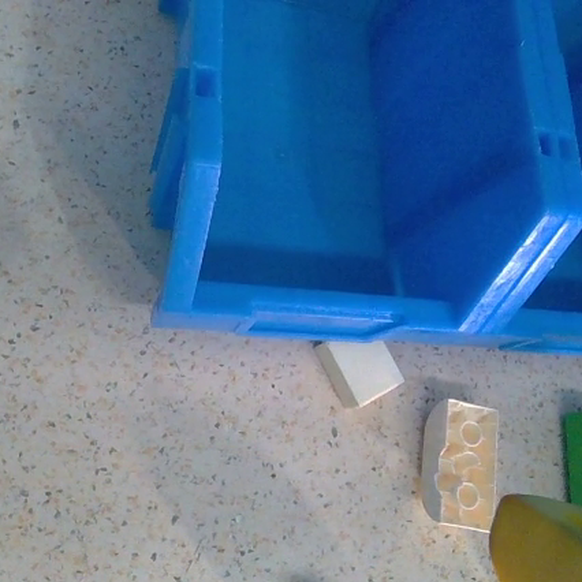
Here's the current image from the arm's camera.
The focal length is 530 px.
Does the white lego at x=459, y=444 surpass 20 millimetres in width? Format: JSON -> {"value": true}
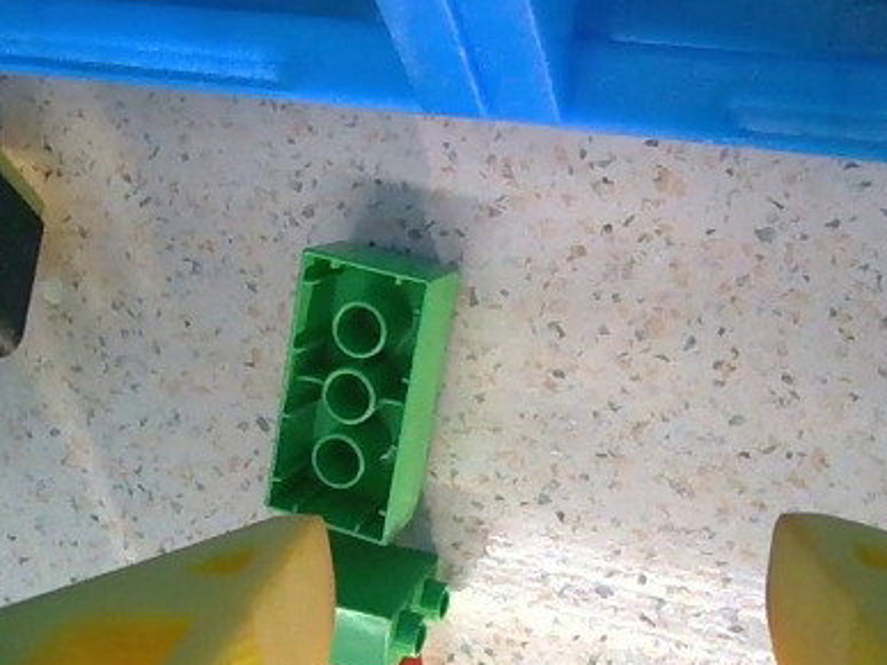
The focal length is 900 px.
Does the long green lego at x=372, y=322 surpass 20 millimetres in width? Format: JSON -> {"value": true}
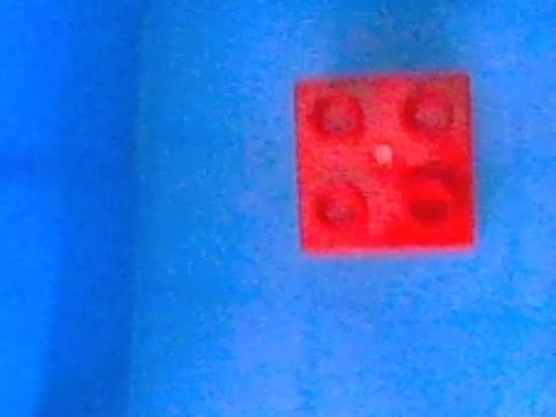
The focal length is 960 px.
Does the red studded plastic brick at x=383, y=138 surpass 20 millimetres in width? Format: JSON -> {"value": true}
